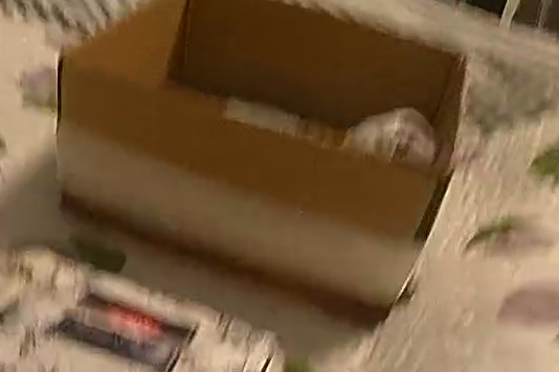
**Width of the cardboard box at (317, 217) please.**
8.3 inches

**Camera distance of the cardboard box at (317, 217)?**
13.1 inches.

